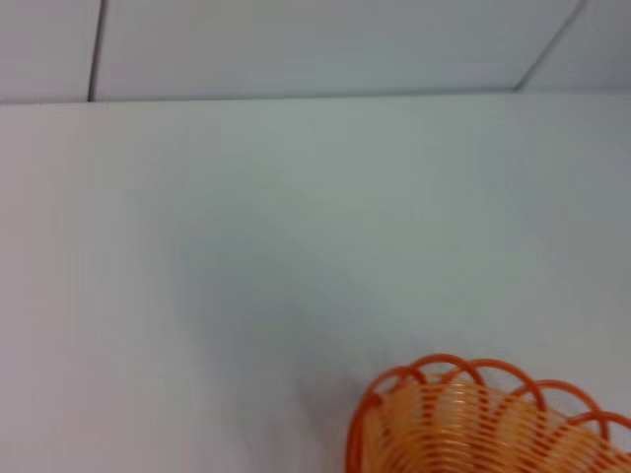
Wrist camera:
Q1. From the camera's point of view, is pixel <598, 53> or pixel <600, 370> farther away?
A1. Pixel <598, 53>.

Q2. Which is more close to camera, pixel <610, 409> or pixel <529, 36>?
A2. Pixel <610, 409>.

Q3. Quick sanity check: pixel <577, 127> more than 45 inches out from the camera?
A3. No.

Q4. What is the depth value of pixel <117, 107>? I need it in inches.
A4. ~13.6 inches.

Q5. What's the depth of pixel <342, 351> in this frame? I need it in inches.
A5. ~11.4 inches.

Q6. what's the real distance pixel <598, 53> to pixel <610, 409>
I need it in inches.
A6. ~14.1 inches.

